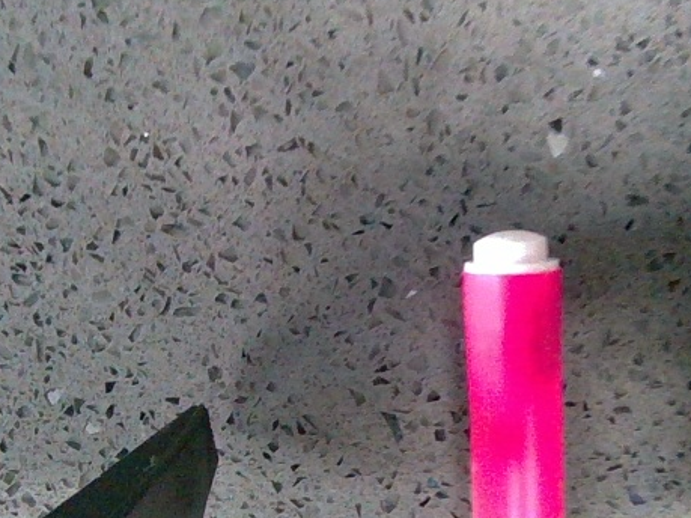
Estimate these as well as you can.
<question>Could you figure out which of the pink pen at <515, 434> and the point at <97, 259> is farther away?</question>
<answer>My answer is the point at <97, 259>.</answer>
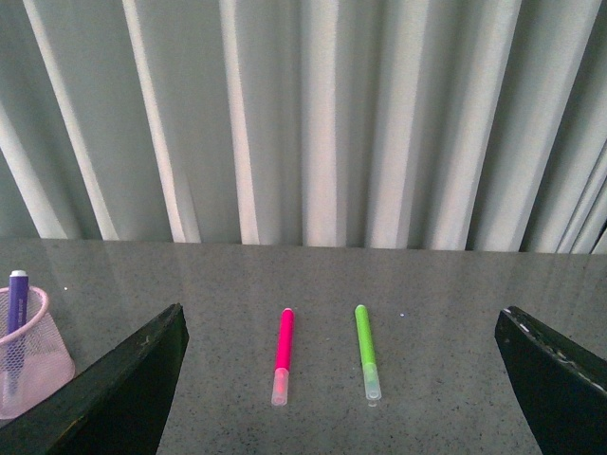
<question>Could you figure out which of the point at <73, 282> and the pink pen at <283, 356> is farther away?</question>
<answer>My answer is the point at <73, 282>.</answer>
